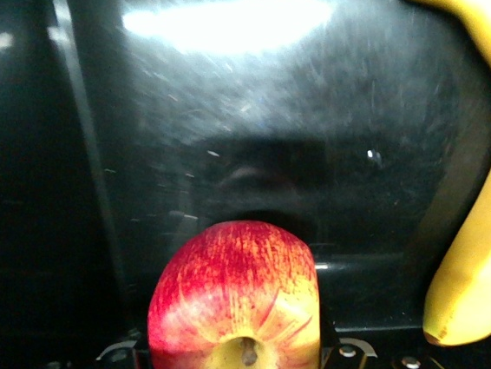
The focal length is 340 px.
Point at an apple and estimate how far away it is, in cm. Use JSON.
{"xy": [233, 311], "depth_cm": 11.0}
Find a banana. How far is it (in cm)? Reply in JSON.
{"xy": [487, 275], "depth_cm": 16.0}
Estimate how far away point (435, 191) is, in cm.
18.2
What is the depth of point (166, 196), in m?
0.184
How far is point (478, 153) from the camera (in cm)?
17.5
